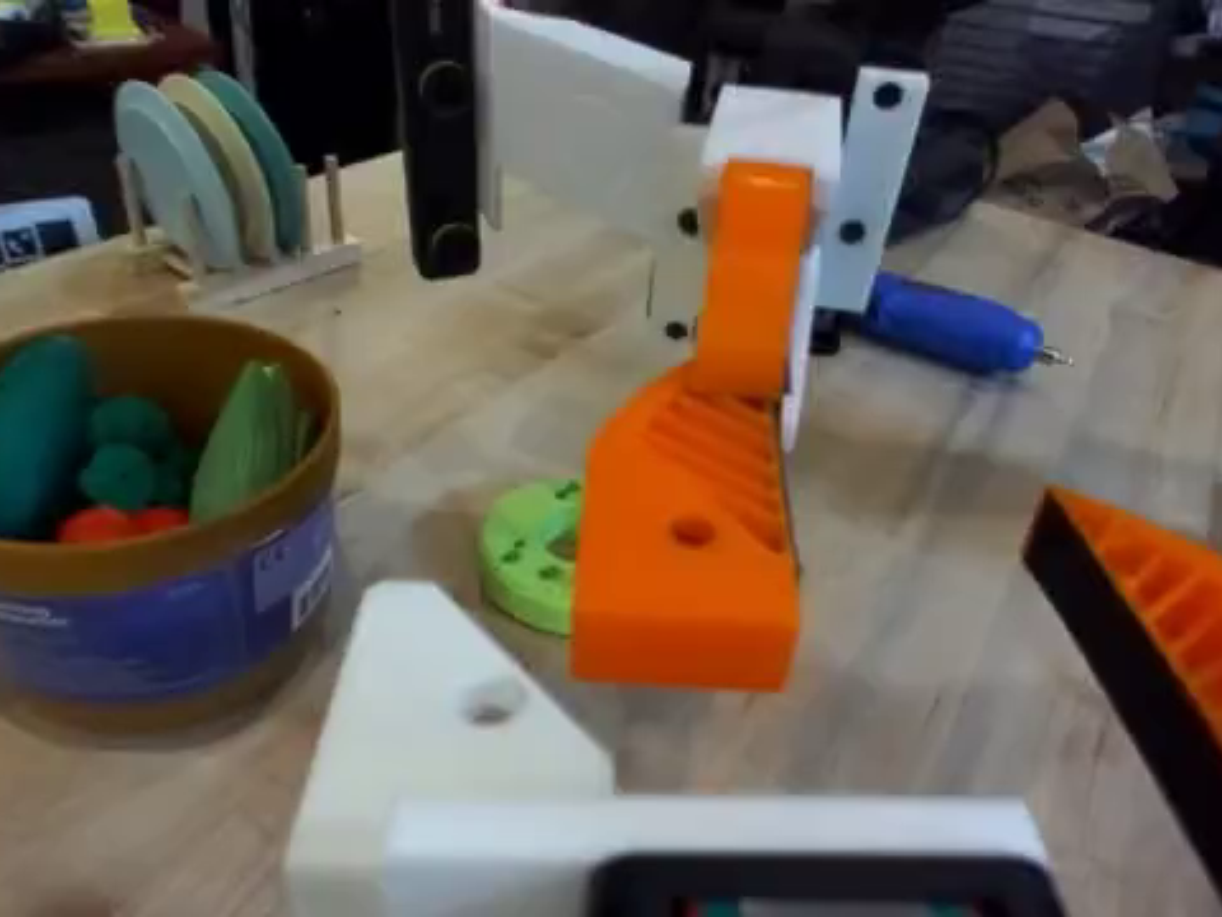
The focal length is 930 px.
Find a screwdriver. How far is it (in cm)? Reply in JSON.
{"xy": [948, 324], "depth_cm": 59.8}
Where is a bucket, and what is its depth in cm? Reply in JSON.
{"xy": [133, 612], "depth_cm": 26.8}
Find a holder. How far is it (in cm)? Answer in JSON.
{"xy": [281, 273], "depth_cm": 58.9}
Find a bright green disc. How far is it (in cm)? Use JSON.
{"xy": [528, 551], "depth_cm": 39.1}
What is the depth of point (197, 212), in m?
0.537
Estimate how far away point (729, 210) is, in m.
0.196
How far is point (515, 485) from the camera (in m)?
0.459
